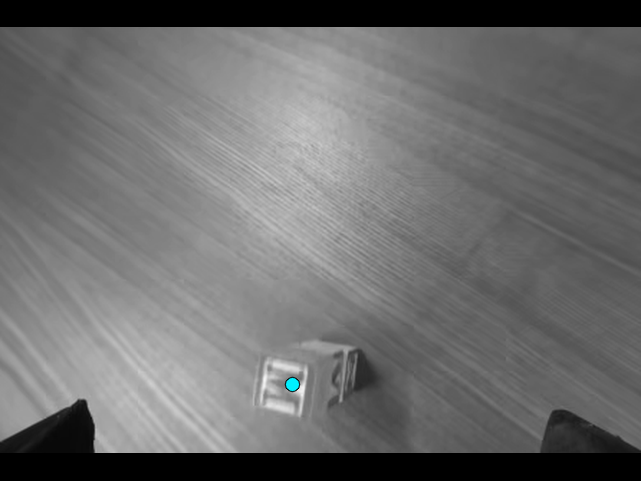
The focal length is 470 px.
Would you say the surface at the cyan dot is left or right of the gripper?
left
